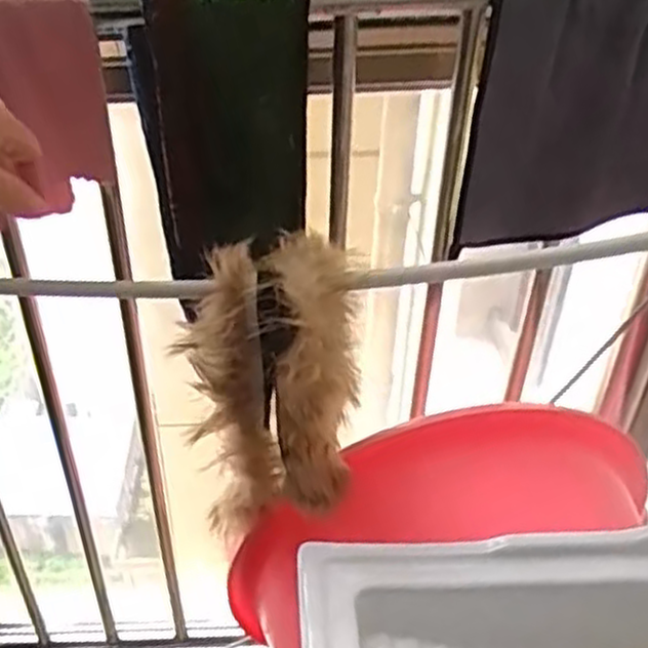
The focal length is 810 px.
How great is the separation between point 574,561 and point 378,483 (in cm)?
25.1

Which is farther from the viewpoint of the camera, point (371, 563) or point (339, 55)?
point (339, 55)

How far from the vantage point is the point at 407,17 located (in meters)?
0.787

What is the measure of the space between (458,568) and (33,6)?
653mm

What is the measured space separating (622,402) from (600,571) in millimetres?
371

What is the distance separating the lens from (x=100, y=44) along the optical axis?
0.831 m

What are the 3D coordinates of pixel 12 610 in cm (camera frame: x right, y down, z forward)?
(-63.1, 58.0, 155.2)

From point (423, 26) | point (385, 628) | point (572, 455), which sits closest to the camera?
point (385, 628)

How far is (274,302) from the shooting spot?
71.8cm

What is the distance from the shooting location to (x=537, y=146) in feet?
2.719

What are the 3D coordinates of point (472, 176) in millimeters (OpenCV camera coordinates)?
(148, -147, 862)

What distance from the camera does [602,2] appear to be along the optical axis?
76.2cm

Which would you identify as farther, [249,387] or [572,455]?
[572,455]

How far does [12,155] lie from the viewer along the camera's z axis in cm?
50.2

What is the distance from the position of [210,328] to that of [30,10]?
34.5 centimetres

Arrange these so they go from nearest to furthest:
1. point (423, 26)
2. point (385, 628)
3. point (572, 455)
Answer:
1. point (385, 628)
2. point (423, 26)
3. point (572, 455)

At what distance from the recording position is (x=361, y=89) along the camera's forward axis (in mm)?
849

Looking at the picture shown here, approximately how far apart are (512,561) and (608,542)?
0.092 metres

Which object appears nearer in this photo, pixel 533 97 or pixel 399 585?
pixel 399 585

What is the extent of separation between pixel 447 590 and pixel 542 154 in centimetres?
42.9

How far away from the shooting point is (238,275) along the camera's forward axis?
2.442 feet

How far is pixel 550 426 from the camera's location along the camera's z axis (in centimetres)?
92.7

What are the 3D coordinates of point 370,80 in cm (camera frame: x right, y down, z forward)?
(4.4, -23.9, 84.2)
